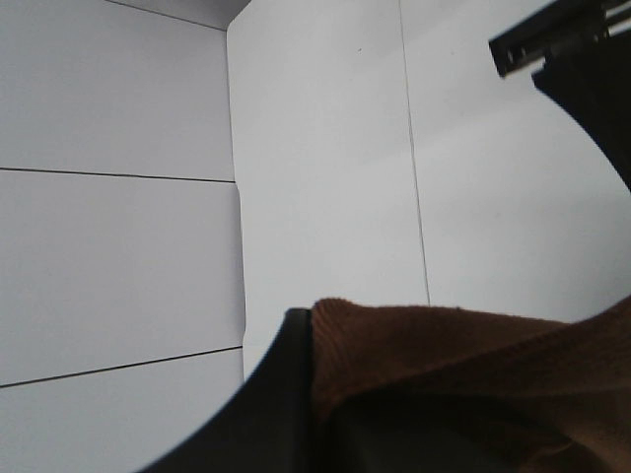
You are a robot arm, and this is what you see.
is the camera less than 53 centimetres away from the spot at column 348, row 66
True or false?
False.
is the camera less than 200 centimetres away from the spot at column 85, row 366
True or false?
True.
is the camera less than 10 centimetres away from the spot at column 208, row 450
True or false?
True.
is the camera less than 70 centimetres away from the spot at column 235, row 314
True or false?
False.
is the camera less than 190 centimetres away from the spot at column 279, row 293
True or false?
True.
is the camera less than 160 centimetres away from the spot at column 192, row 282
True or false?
True.
